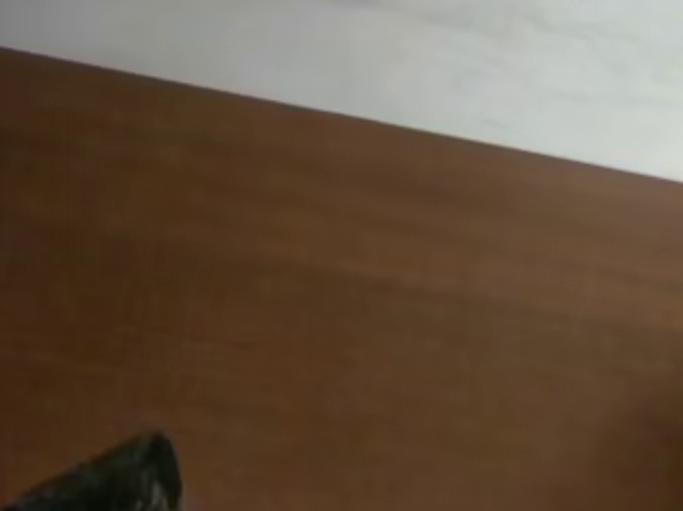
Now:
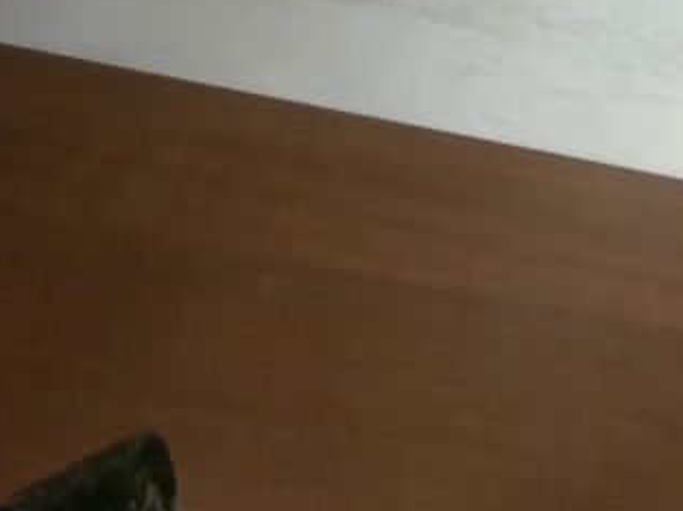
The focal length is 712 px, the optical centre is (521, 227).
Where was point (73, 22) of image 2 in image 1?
[72, 26]
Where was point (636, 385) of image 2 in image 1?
[635, 388]
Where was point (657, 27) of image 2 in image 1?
[657, 31]
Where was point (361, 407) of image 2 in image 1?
[361, 410]
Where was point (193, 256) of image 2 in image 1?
[193, 259]
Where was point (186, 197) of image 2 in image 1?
[186, 200]
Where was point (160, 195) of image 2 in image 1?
[160, 198]
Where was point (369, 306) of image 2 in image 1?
[369, 310]
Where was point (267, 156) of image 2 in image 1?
[267, 159]
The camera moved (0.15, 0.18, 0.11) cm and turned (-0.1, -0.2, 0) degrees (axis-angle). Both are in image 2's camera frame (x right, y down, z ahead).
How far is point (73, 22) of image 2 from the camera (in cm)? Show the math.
Same point in image 1: (72, 26)
Lens distortion: small
Without the rotation = (72, 26) rotated by (0.1, 0.2, 0) degrees = (75, 25)
Shift in y = 25 - 22 = 3 px, too small to triangulate
Depth: about 55.3 cm
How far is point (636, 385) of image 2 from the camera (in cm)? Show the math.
Same point in image 1: (635, 388)
Lens distortion: small
Without the rotation = (635, 388) rotated by (0.1, 0.2, 0) degrees = (638, 387)
Shift in x = 638 - 636 = 2 px, too small to triangulate
Depth: about 50.7 cm
